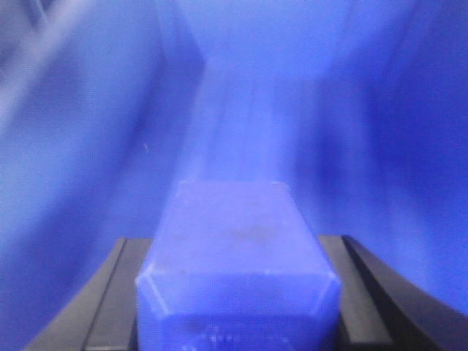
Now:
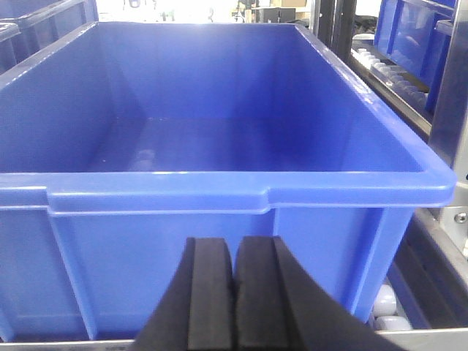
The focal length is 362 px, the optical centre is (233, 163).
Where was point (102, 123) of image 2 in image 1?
[145, 85]
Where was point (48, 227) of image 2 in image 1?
out of view
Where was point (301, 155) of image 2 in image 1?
[423, 186]
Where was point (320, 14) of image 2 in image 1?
out of view
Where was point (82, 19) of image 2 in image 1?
out of view
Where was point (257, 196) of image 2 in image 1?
out of view
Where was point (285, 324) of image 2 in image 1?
on the gripper
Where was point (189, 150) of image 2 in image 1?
[259, 140]
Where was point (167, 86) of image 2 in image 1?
[237, 29]
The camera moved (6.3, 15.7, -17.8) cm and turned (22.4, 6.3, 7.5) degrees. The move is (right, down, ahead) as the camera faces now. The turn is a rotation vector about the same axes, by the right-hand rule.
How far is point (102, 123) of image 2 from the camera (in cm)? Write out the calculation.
In image 1: (145, 85)
Lens distortion: small
With the camera's turn undone = (145, 85) rotated by (-22.4, -6.3, -7.5) degrees = (101, 243)
Shift in y = 243 − 123 = 120 px
Pixels from centre = 243 − 163 = 80 px
Depth = (focal length × move down − pixels from centre × move ahead) ÷ shift = (362 × 15.7 − 80 × (-17.8)) ÷ 120 = (5683.4 − (-1424)) ÷ 120 = 7107.4 ÷ 120 = 59.2 cm
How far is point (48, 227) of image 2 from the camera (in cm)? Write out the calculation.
In image 1: out of view, so can't triangulate
Depth by eye ≈ 23.1 cm
